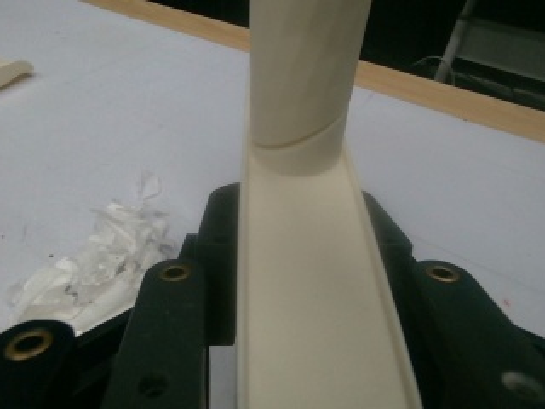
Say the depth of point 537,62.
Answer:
1330 mm
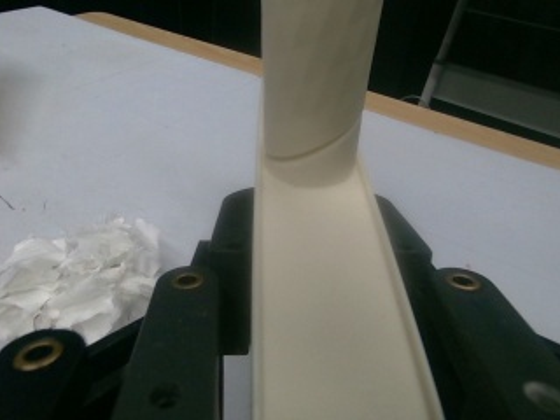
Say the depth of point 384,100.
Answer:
458 mm
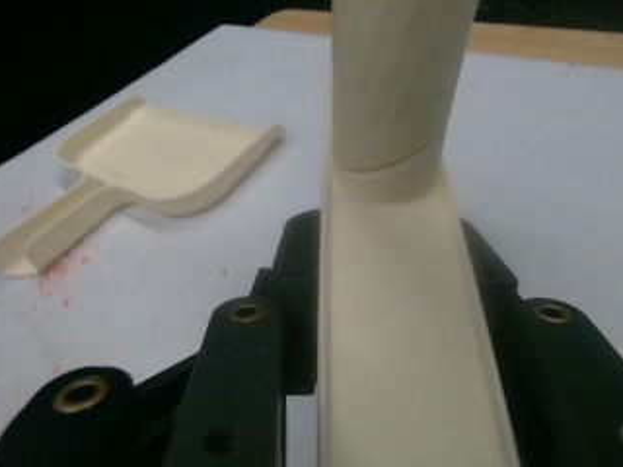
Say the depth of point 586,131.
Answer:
252 mm
